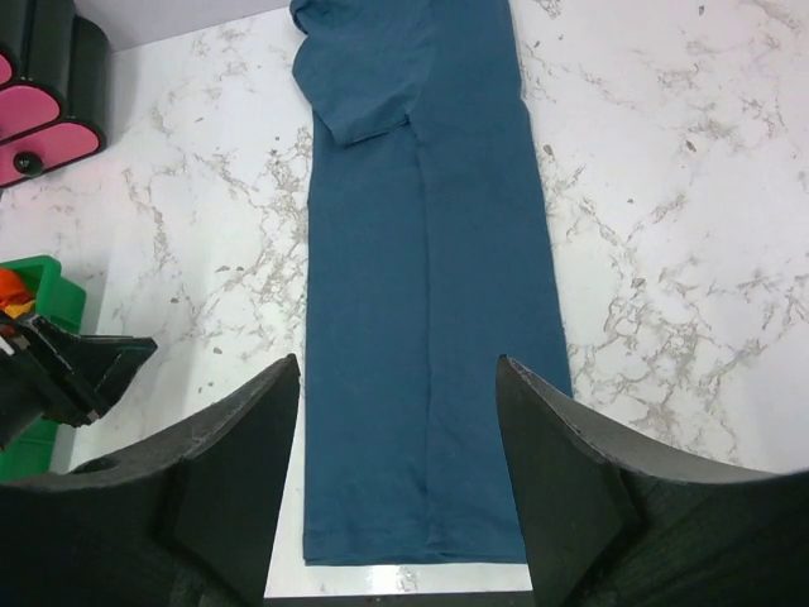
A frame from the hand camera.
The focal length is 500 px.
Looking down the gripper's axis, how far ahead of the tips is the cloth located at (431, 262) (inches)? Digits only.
9.8

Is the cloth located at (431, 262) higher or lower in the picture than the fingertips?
higher

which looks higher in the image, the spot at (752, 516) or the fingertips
the fingertips

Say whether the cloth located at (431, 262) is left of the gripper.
no

